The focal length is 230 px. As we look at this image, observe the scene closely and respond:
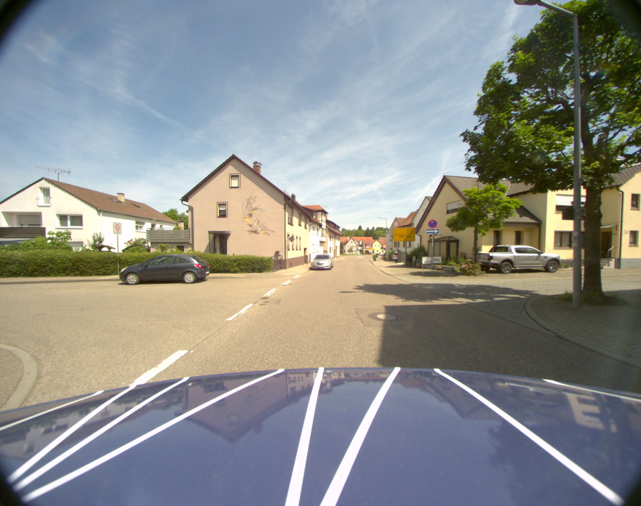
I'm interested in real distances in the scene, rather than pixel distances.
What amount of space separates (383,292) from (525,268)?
48.1 ft

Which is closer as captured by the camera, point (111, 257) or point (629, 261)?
point (111, 257)

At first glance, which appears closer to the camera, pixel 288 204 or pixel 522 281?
pixel 522 281

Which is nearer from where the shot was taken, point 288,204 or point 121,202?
point 288,204

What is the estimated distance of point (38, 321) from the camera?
5.68 metres

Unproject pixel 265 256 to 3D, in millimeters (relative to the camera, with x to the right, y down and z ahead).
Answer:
(-4765, 109, 18933)

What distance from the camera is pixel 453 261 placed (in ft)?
56.0

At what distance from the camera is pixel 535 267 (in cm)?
1642

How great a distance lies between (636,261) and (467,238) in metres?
11.9

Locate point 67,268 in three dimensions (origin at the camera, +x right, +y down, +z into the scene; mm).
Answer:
(-14524, 754, 12850)

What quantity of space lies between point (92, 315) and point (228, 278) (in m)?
7.17

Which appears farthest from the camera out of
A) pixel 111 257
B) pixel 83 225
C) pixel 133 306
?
pixel 83 225

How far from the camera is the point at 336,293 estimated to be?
27.0ft

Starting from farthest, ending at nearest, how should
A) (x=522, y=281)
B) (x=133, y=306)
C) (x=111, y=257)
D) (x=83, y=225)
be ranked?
(x=83, y=225) → (x=111, y=257) → (x=522, y=281) → (x=133, y=306)

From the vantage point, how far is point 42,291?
980 centimetres

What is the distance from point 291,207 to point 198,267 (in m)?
11.8

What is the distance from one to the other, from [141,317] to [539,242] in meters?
24.4

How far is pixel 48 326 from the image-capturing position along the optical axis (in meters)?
5.35

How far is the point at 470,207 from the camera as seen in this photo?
1532cm

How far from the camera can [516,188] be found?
19293mm

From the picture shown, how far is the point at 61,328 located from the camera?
5.18 meters

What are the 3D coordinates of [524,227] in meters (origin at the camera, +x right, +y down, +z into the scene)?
(15.86, -2.16, 17.59)

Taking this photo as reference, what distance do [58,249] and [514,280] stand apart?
95.0 feet
